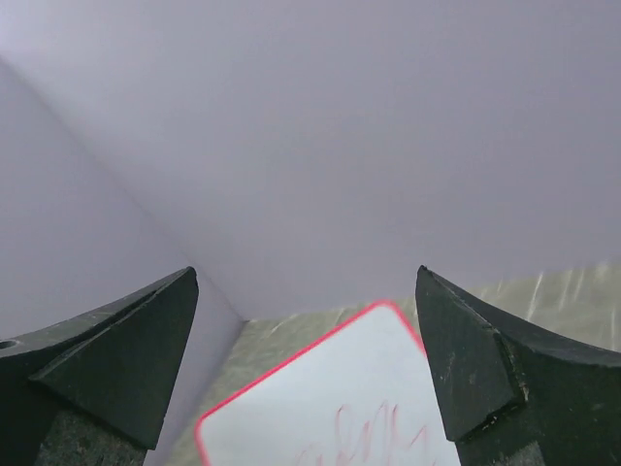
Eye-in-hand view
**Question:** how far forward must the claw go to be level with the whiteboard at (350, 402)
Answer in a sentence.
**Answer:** The remaining forward travel before the fingers are even with the whiteboard at (350, 402) is 6.9 centimetres.

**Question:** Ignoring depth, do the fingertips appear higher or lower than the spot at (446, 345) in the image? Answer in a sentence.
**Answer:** In the image, the fingertips appear higher than the spot at (446, 345).

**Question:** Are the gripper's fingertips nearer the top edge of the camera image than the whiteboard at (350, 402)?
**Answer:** Yes.

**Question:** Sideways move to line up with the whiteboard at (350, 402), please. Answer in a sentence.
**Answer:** The left/right gap between the gripper fingers and the whiteboard at (350, 402) measures 4.8 centimetres right.

